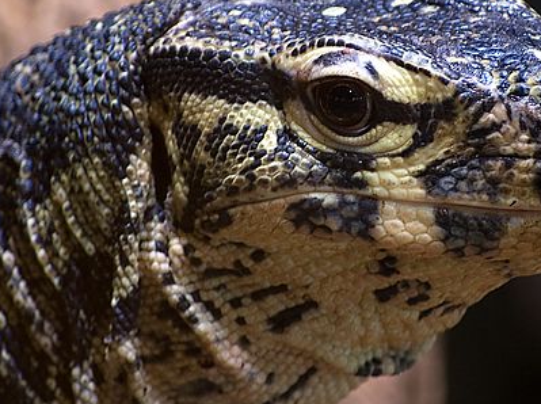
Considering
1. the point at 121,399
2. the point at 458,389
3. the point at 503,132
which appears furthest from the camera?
the point at 458,389

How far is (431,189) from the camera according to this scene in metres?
2.65

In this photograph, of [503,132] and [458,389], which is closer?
[503,132]

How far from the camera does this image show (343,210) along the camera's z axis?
2.69 m

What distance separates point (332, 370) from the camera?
3.05 meters

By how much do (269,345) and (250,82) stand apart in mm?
603

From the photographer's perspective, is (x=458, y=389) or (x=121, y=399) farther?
(x=458, y=389)

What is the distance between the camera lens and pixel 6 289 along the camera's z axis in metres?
3.15

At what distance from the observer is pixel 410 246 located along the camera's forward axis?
2687mm

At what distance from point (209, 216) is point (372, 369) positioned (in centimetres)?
53

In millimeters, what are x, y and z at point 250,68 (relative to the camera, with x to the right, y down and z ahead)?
(-43, -285, 2770)

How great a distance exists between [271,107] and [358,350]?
1.97 feet

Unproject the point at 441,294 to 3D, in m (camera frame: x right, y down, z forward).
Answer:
(0.37, 0.20, 2.82)

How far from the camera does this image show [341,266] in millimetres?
2774

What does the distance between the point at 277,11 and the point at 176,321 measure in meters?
0.73

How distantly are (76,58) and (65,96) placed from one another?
0.33 feet

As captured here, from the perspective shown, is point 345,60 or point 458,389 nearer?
point 345,60

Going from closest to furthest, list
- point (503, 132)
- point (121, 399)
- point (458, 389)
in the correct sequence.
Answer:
point (503, 132)
point (121, 399)
point (458, 389)

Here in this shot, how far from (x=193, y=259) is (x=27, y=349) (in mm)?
540

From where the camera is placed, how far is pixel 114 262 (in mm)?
2983

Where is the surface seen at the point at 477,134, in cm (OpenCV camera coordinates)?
(42, -14, 263)

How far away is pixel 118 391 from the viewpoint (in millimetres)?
3078

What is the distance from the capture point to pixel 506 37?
2.79 m
